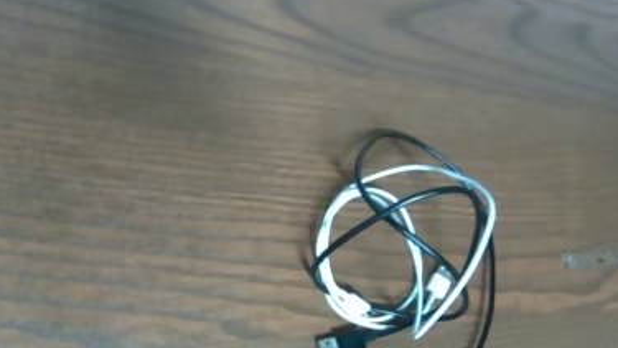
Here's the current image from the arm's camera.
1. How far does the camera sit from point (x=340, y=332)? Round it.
36 cm
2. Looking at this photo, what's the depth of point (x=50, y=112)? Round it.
31 cm
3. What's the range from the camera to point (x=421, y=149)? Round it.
43 cm
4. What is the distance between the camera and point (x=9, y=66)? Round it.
31 cm
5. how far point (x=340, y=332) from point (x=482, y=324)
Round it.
13 cm
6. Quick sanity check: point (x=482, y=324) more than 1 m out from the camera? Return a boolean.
false
